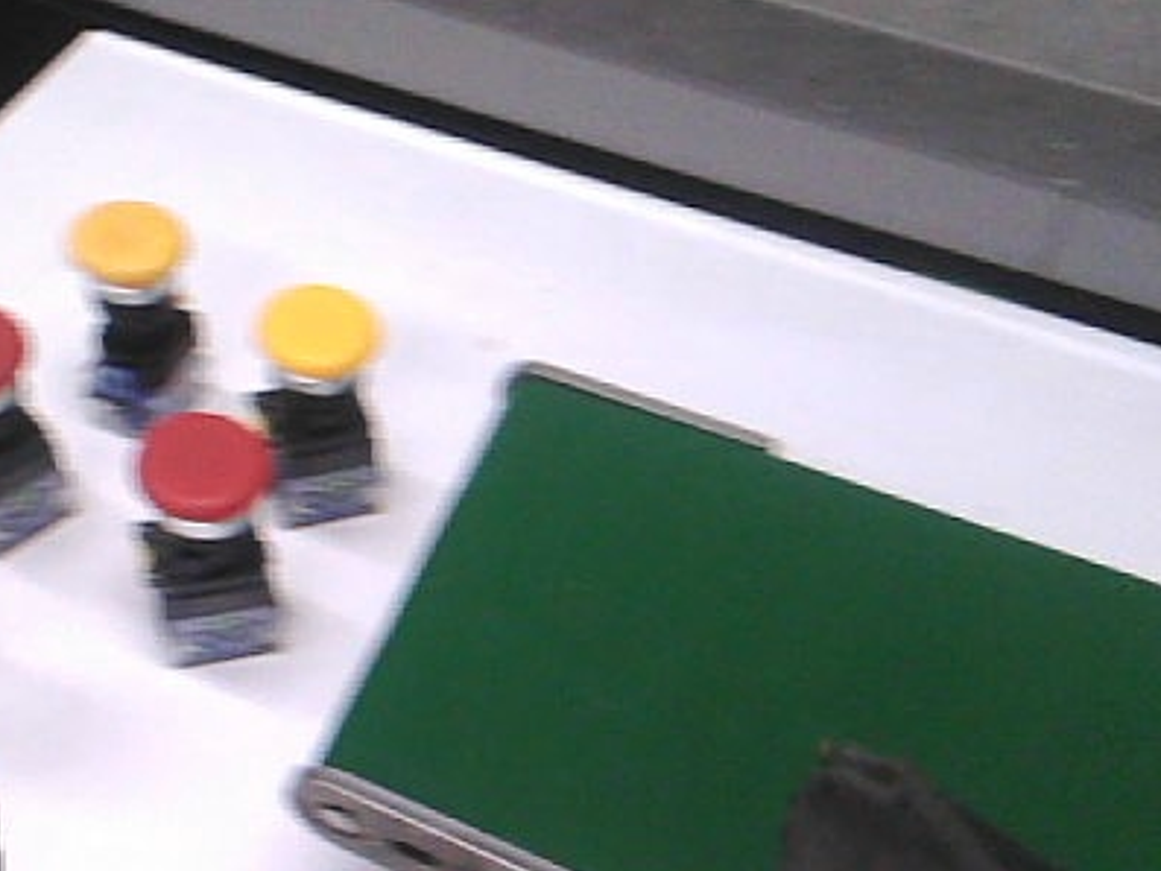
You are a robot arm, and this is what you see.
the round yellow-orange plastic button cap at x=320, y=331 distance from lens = 42.2 cm
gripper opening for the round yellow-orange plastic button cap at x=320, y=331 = 3.5 cm
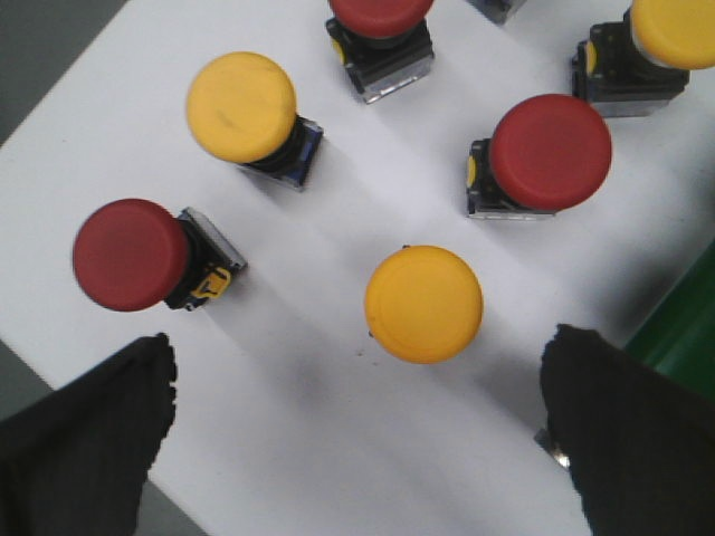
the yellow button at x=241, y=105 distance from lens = 18.4 cm
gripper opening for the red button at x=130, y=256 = 3.7 cm
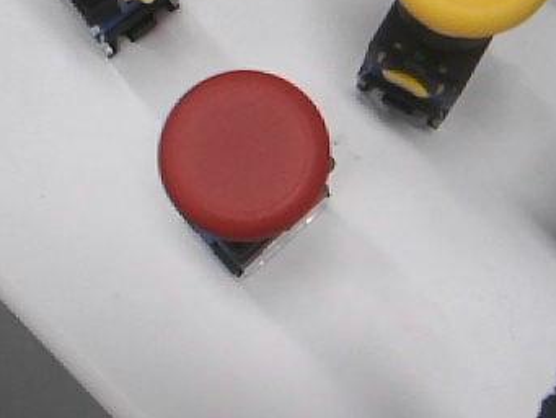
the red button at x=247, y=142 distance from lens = 17.5 cm
